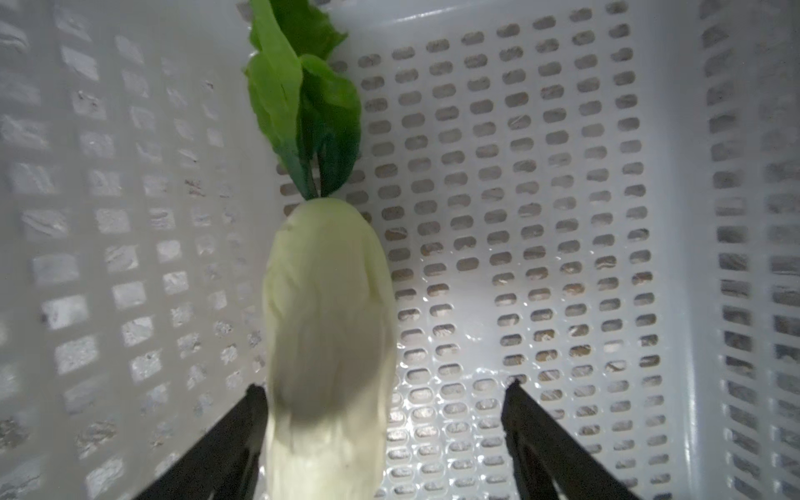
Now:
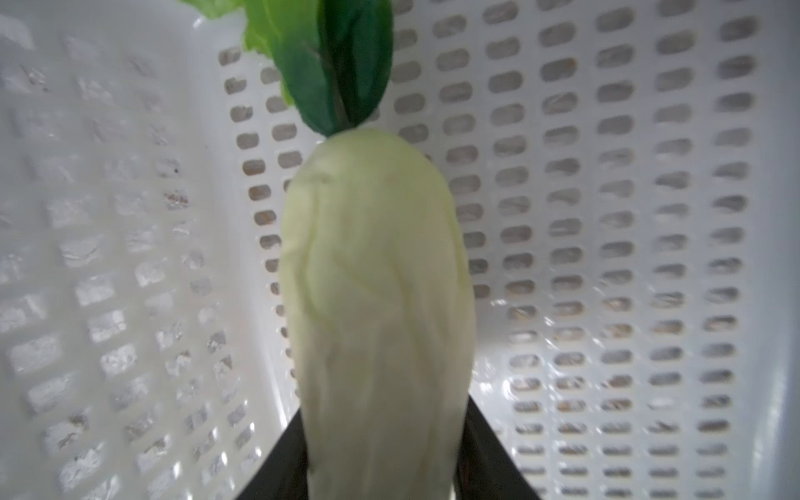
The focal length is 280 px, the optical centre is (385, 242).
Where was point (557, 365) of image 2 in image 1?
[533, 321]
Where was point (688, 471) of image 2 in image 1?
[636, 401]
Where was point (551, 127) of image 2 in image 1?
[514, 138]
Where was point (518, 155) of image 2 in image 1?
[493, 158]
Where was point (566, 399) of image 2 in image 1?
[543, 349]
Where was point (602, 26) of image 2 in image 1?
[542, 73]
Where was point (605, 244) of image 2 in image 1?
[558, 222]
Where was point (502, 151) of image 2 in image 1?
[481, 156]
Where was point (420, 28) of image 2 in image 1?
[420, 69]
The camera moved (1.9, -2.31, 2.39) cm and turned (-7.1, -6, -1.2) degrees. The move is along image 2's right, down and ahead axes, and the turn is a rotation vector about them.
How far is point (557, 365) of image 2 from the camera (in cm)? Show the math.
In image 1: (533, 321)
Lens distortion: small
With the camera's turn undone = (533, 321) rotated by (7.1, 6, 1.2) degrees = (566, 292)
Parallax in y = 292 - 365 = -73 px
Pixels from centre = 292 - 242 = 50 px
Depth = (focal length * move down - pixels from centre * move ahead) / parallax = (280 * (-2.31) - 50 * 2.39) / (-73) = (-646.8 - 119.5) / (-73) = -766.3 / (-73) = 10.5 cm
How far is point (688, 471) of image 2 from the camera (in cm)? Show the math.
In image 1: (636, 401)
Lens distortion: small, but non-square pixels can throw off triangulation
Estimated depth: about 10.7 cm
